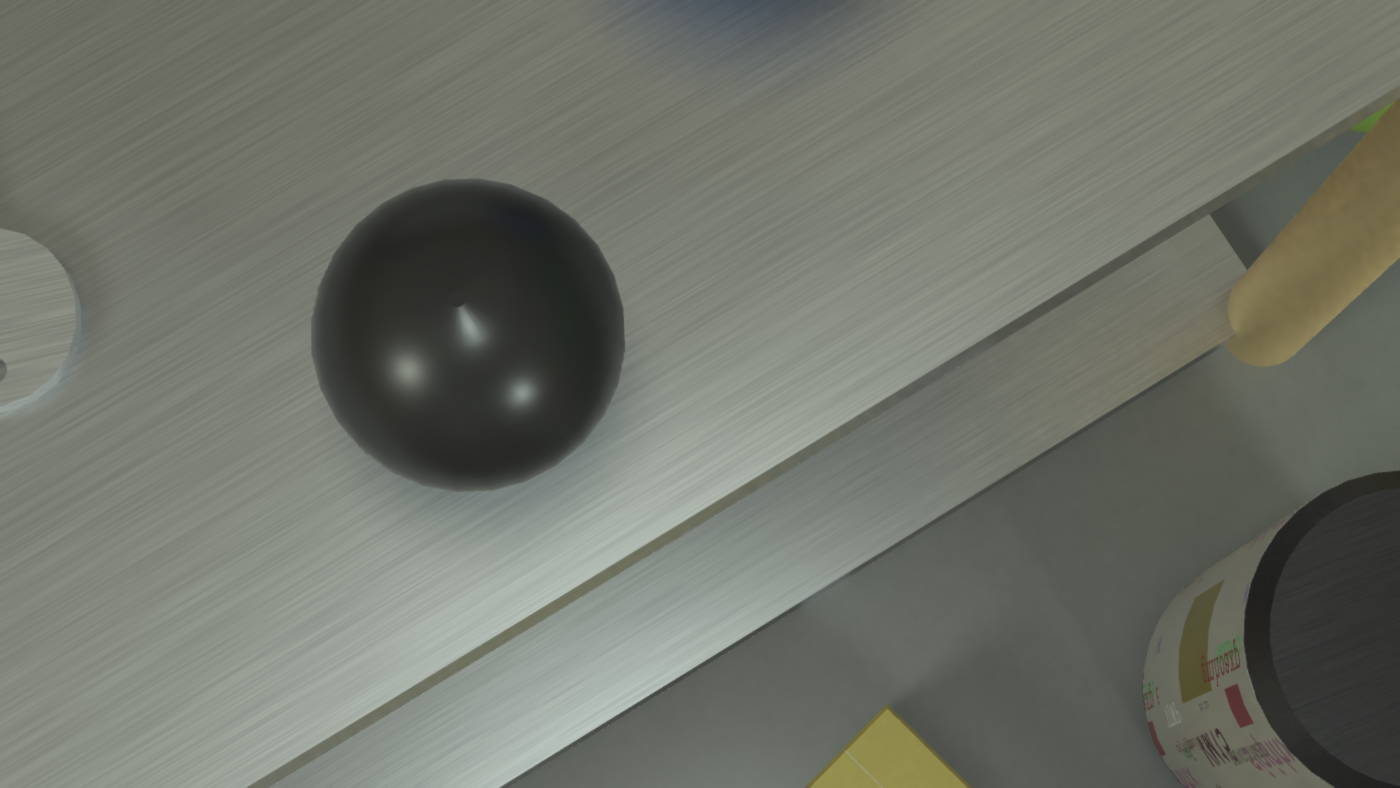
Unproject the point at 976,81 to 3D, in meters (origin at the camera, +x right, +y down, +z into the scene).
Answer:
(0.041, -0.046, 0.398)

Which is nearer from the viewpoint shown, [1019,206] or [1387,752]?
[1019,206]

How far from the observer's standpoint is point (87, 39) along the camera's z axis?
0.397 meters

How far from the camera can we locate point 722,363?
38.9cm

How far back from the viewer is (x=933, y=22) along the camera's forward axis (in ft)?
1.310

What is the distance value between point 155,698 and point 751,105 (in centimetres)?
12.2

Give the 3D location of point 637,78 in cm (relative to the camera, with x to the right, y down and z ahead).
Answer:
(-0.9, -4.7, 39.7)

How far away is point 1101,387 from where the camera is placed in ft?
2.081

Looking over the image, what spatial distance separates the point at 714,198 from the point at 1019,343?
0.833 ft

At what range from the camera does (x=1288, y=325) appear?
60.8 cm

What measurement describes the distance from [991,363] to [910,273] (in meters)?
0.247

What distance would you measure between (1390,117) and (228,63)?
0.221 meters

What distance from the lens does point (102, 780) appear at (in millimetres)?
376

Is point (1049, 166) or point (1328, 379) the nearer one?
point (1049, 166)

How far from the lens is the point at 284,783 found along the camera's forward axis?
2.014 feet

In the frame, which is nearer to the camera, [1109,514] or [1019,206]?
[1019,206]

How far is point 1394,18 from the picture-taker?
0.400 metres
